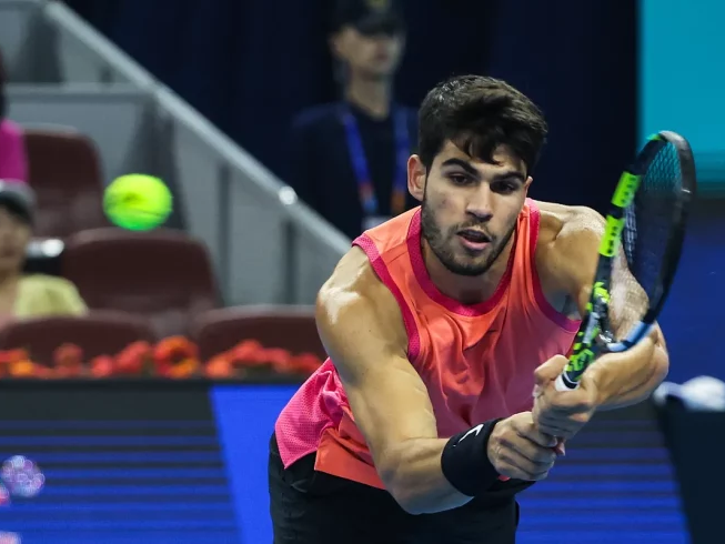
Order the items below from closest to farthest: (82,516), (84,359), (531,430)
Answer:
(531,430) → (82,516) → (84,359)

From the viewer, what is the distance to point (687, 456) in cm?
1055

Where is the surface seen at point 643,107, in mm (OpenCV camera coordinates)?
(1572, -922, 17482)

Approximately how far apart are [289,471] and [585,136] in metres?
11.1

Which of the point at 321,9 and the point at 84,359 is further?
the point at 321,9

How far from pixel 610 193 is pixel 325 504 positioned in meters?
11.3

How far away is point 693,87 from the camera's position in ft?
57.2

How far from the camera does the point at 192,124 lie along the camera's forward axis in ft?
54.5

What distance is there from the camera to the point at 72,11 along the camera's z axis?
2011cm

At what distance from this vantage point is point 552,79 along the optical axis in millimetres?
18764

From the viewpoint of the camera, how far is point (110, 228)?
15807 millimetres

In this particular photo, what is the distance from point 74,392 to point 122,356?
1.05 m

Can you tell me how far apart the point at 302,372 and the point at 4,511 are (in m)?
1.60

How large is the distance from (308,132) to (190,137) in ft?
8.10

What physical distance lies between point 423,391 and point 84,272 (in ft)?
25.3

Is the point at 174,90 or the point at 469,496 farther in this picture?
the point at 174,90

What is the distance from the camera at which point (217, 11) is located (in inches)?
760

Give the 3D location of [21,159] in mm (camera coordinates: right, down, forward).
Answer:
(-1595, -527, 14628)

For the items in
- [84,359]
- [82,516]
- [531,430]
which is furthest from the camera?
[84,359]

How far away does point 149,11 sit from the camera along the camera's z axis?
63.9 feet

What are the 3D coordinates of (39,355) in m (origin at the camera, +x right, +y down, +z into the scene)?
(-1.25, 0.32, 12.07)

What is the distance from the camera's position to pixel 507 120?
6.75 meters

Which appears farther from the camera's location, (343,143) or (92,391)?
(343,143)
